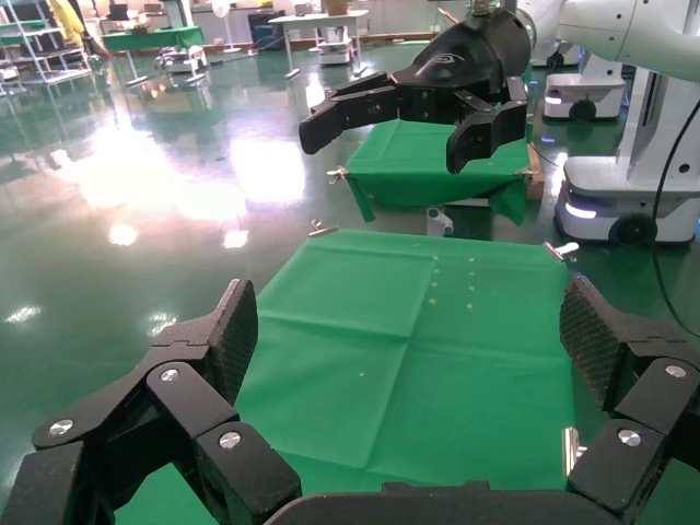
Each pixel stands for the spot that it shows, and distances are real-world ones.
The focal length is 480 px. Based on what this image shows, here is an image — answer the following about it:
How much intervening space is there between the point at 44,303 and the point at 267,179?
1397 mm

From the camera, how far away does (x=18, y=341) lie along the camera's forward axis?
185.1cm

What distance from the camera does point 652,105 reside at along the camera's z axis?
1.672 metres

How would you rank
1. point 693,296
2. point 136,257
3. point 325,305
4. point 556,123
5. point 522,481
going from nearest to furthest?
point 522,481 → point 325,305 → point 693,296 → point 136,257 → point 556,123

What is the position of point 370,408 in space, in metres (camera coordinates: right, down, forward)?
(0.030, 0.210, 0.681)

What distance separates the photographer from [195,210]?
105.75 inches

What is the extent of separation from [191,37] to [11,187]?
3230 mm

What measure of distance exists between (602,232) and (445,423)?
1666 millimetres

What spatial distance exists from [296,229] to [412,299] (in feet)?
5.484

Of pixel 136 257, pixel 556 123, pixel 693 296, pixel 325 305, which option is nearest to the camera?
pixel 325 305

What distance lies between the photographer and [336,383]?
2.365 ft

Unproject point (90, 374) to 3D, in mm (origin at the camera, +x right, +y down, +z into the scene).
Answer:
(-902, 391, 1697)

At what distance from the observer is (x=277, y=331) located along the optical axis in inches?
32.02

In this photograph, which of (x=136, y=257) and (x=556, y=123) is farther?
(x=556, y=123)

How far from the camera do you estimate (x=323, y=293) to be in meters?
0.898

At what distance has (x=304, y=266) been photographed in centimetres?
97.3

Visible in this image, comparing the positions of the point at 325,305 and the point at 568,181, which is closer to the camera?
the point at 325,305

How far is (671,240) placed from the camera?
1952 millimetres

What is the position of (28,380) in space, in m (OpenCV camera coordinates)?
(-1.103, 0.406, 1.687)

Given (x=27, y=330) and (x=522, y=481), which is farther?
(x=27, y=330)

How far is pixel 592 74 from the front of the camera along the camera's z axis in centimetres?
331.7

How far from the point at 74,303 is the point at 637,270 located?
230.1cm

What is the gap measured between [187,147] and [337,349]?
3.100 meters
